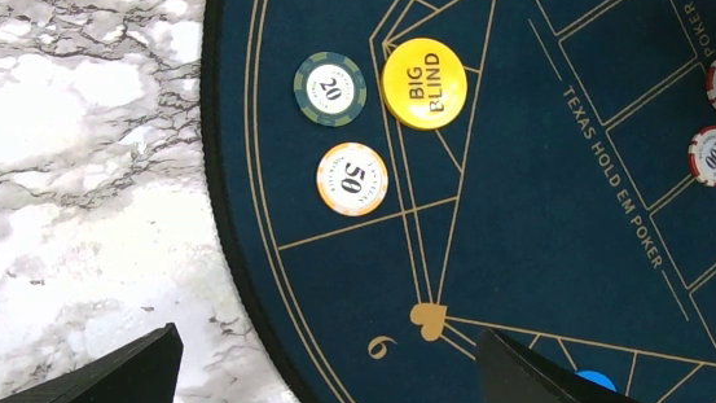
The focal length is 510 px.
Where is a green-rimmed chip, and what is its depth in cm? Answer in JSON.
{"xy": [329, 83], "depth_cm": 27.5}
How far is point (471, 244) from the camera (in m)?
0.302
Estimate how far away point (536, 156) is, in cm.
30.9
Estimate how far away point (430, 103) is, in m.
0.287
